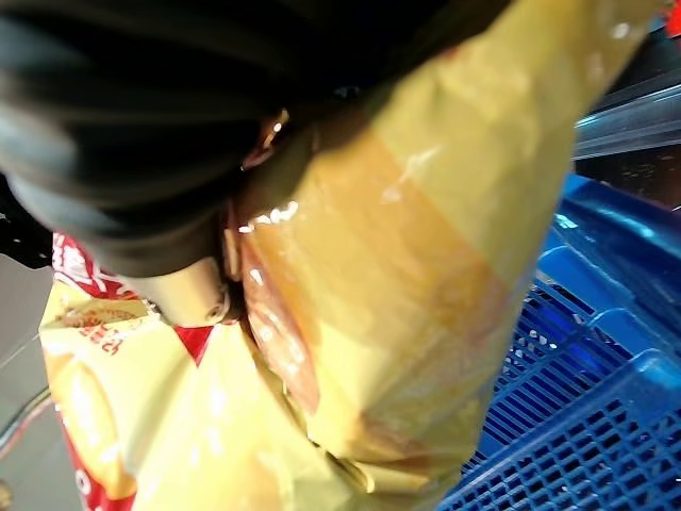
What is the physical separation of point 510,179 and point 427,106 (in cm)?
2.2

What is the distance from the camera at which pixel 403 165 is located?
0.067m

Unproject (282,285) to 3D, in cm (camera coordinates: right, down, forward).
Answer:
(-1.1, 0.4, 8.5)

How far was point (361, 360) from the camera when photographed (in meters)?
0.081

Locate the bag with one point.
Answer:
(425, 266)

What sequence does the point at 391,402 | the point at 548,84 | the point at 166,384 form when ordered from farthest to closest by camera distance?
the point at 166,384 > the point at 391,402 > the point at 548,84

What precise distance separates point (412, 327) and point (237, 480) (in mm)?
64

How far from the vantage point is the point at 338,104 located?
7.3 cm

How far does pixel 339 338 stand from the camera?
82mm

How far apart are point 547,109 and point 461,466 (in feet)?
0.293

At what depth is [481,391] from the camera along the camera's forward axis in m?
0.093

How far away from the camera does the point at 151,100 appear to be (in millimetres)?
50

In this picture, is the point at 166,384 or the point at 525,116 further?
the point at 166,384

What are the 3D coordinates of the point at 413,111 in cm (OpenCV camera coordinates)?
(1.6, -2.9, 6.2)

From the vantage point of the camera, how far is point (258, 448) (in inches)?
3.63

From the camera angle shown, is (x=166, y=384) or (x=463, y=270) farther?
(x=166, y=384)

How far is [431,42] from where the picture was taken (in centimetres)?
6.9

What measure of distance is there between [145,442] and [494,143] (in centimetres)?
13.4
